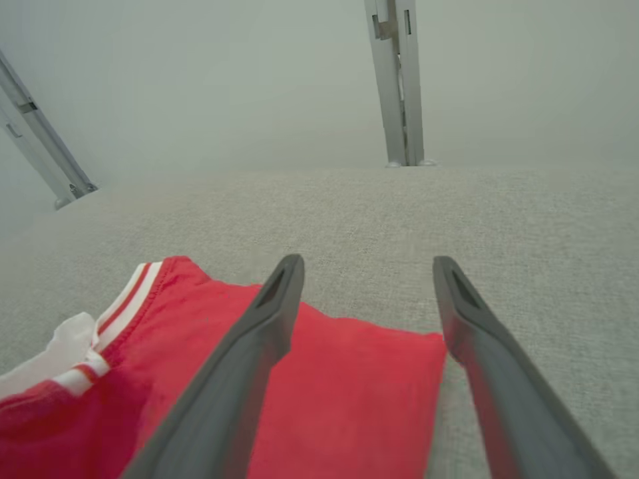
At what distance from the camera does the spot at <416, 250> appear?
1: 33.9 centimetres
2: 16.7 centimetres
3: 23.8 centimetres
3
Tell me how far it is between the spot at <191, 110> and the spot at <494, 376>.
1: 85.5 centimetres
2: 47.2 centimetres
1
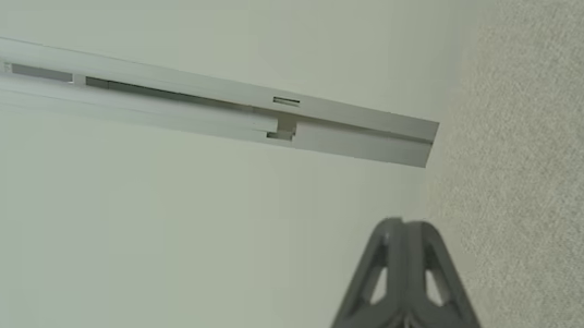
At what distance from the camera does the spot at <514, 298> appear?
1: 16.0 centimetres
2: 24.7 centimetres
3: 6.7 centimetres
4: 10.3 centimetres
2
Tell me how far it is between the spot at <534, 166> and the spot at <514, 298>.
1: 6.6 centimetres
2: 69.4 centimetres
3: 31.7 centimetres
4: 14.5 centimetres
1
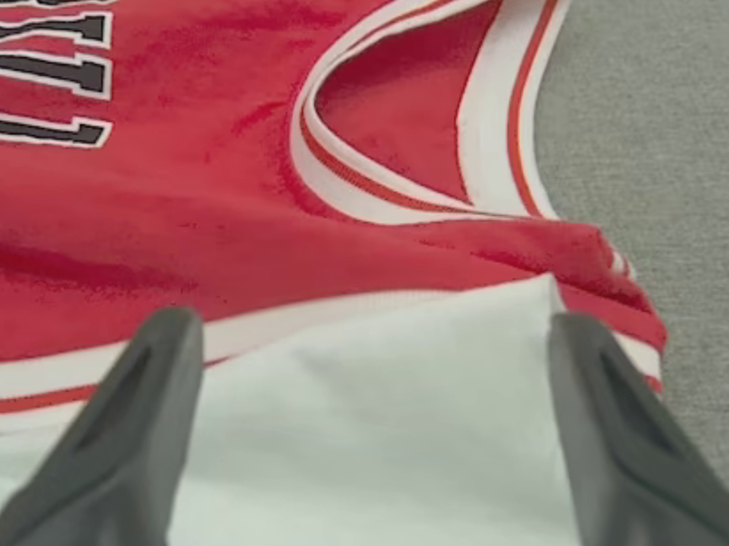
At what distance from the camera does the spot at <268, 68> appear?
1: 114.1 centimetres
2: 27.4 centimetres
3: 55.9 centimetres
2
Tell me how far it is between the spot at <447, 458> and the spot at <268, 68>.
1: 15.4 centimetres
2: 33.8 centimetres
1
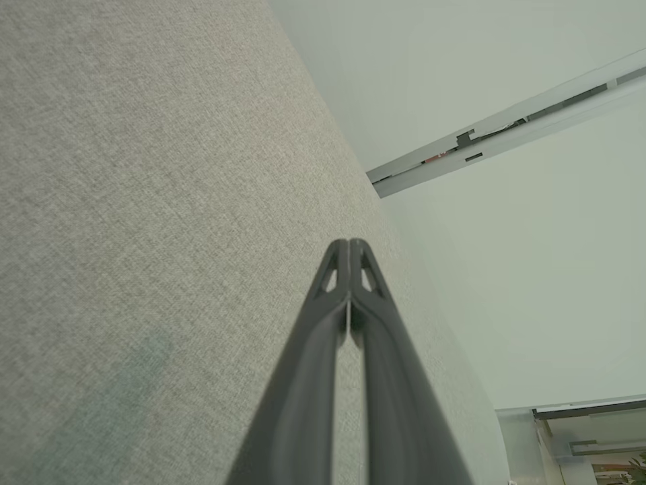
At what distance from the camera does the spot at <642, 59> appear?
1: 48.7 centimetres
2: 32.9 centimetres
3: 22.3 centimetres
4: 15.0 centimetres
1
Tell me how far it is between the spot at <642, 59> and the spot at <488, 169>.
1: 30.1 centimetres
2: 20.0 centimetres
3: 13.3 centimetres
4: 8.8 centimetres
1
